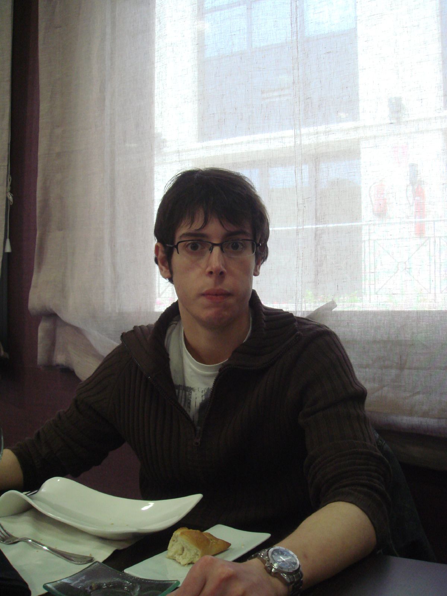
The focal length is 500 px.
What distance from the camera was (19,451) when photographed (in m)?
1.12

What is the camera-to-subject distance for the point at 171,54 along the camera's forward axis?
1.70 meters

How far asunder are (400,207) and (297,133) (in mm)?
369

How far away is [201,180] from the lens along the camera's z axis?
1184mm

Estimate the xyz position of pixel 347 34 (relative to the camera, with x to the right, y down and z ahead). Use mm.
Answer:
(339, -720, 1361)

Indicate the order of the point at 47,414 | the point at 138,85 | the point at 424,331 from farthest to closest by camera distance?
the point at 47,414 → the point at 138,85 → the point at 424,331

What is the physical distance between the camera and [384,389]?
129cm

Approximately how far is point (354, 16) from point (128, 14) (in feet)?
2.81

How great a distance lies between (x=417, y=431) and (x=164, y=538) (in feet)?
2.52

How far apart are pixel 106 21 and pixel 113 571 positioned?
1.86 meters

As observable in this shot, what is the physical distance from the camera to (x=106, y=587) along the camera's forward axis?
57 centimetres

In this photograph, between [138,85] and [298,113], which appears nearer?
[298,113]

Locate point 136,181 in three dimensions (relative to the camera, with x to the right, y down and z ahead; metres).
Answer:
(-0.31, -0.41, 1.74)

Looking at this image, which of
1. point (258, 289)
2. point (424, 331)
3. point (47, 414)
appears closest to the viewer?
point (424, 331)

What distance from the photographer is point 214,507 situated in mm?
1040

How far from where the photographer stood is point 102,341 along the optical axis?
173 centimetres

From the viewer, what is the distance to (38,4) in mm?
2141

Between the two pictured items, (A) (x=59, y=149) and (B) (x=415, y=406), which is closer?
(B) (x=415, y=406)

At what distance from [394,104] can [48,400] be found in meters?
1.69

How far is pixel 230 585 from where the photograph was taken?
22.0 inches

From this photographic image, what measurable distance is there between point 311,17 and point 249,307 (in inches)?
33.7

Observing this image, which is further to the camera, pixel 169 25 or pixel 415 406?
pixel 169 25

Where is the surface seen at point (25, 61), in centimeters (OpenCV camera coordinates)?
(-86, -103, 217)
